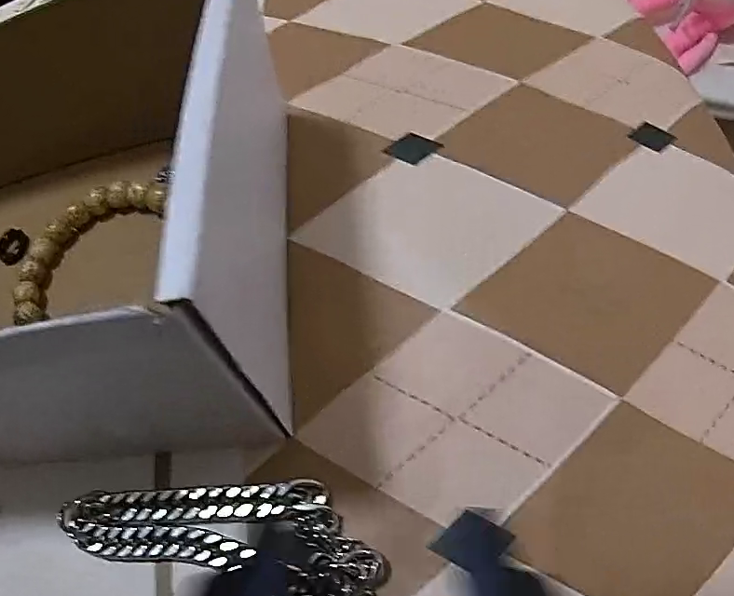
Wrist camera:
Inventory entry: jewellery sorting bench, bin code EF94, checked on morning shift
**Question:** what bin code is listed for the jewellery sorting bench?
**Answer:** EF94

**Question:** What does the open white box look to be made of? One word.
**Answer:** Cardboard

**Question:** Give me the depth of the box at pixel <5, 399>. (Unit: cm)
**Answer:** 9.9 cm.

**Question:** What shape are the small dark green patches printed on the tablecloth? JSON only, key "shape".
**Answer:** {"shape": "diamond"}

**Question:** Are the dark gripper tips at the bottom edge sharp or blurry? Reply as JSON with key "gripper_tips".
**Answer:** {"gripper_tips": "blurry"}

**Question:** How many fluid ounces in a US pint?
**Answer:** 16 US fluid ounces

